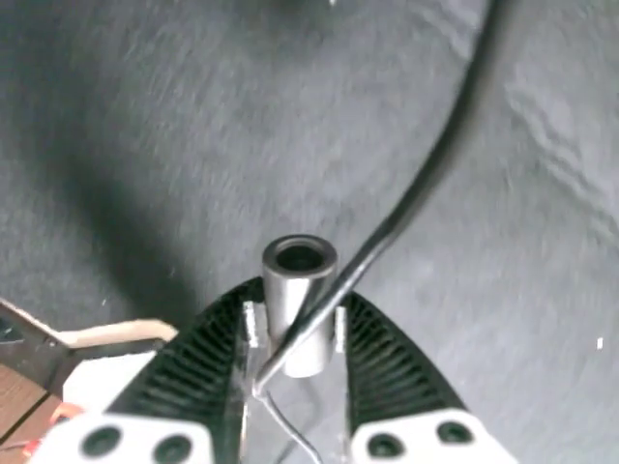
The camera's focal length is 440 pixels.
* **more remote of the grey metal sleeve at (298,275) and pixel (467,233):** pixel (467,233)
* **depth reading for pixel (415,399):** 86 millimetres
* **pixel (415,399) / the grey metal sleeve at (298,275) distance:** 39 millimetres
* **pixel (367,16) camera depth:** 182 millimetres
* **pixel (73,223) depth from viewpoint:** 230 millimetres
